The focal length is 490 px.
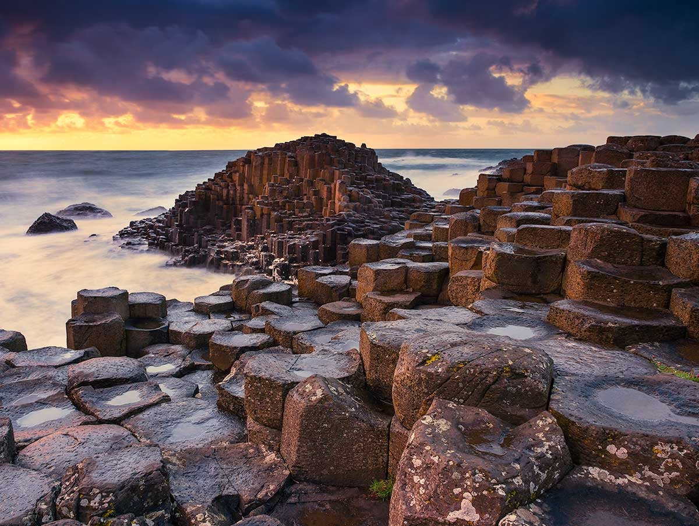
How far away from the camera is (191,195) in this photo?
25.1 meters

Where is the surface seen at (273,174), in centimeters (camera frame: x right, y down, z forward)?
(-342, -397, 2225)

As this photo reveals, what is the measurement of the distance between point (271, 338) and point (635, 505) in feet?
16.8

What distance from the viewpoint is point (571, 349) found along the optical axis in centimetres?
367

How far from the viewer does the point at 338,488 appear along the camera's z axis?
362cm

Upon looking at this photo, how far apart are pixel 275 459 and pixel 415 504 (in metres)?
1.73

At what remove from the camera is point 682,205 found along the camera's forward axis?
5672 millimetres

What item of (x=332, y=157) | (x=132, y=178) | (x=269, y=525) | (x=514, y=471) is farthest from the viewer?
(x=132, y=178)

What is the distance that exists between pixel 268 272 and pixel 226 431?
28.7 ft

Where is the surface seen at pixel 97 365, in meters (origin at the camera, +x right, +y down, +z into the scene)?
(-2.95, 1.20, 5.79)

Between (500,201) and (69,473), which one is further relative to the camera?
(500,201)

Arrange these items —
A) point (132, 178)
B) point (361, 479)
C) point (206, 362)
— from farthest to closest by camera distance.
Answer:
point (132, 178) → point (206, 362) → point (361, 479)

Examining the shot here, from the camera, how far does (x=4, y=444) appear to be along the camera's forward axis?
3703mm

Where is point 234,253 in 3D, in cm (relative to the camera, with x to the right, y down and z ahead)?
(-386, -30, 1659)

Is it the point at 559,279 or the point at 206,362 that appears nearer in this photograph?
the point at 559,279

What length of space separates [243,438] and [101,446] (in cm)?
117

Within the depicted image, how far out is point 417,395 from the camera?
3029mm

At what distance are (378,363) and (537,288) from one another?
7.67ft

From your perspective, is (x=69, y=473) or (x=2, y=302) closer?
(x=69, y=473)

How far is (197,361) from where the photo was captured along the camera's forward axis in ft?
23.7

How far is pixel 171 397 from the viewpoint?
18.8ft

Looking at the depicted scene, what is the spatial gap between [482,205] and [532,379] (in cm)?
1010

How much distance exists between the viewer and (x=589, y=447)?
8.36ft
